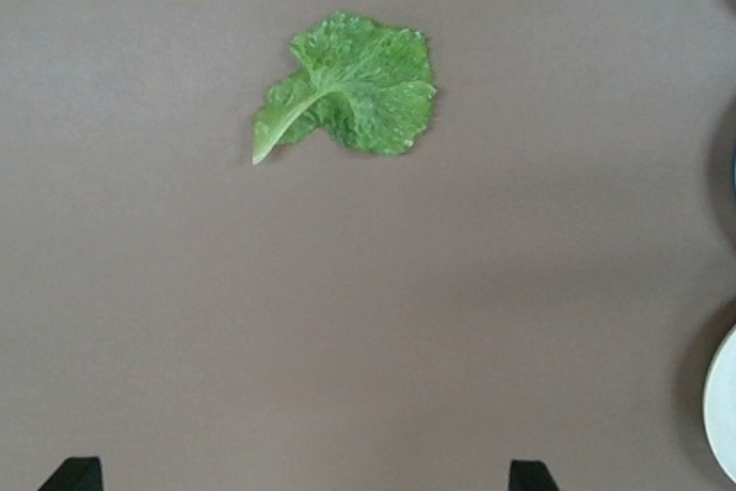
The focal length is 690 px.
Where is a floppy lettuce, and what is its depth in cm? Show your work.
Pixel: (361, 88)
Opposite edges: (270, 89), (431, 79)
Apparent span = √((431 − 270)² + (89 − 79)²) = 161 px
Real span ≈ 13.7 cm
Depth = focal length × real span ÷ apparent span = 690 × 13.7 ÷ 161 = 58.7 cm
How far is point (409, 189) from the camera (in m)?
0.605
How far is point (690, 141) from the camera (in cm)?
59.5
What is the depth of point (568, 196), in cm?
60.5
